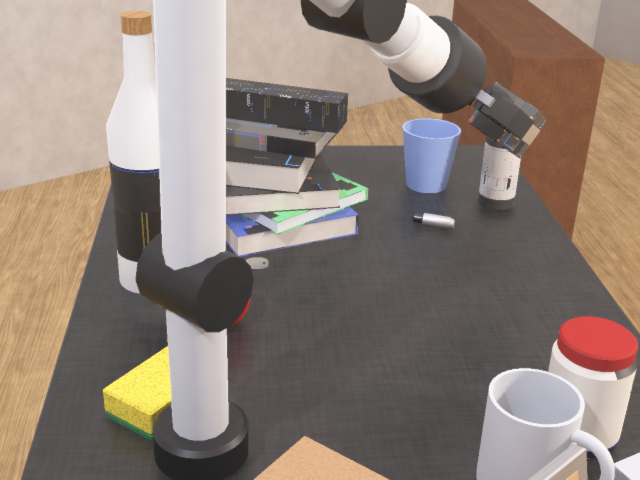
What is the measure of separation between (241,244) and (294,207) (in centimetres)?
8.0

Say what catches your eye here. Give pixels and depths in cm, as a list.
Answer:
- jar [597, 373]: 70.9 cm
- plug [434, 220]: 113.1 cm

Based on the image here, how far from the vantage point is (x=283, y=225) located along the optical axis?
105.1 cm

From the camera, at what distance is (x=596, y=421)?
72.7cm

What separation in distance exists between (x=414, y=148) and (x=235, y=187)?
0.280m

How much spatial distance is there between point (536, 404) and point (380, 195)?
21.30 inches

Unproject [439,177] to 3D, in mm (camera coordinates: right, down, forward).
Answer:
(168, -88, 1223)

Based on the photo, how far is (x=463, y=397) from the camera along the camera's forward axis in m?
0.824

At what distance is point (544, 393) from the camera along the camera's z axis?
2.370 ft

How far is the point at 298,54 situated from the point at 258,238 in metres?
2.625

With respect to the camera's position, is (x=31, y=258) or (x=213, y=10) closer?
(x=213, y=10)

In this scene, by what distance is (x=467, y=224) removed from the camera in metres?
1.151

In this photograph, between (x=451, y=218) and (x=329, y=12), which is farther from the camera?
(x=451, y=218)

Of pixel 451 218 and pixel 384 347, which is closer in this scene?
pixel 384 347

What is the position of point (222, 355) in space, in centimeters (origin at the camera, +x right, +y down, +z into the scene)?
(-7.6, 9.0, 68.3)

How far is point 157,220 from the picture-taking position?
932 mm

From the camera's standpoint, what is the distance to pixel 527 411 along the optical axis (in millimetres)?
736

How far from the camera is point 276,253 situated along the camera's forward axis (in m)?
1.064
